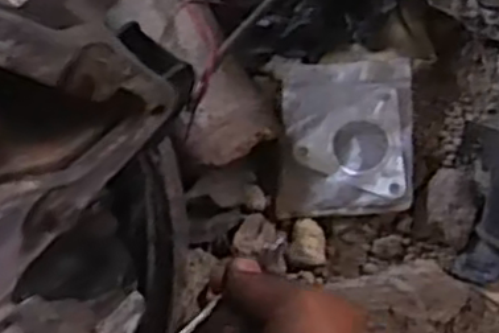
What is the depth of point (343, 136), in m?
0.709
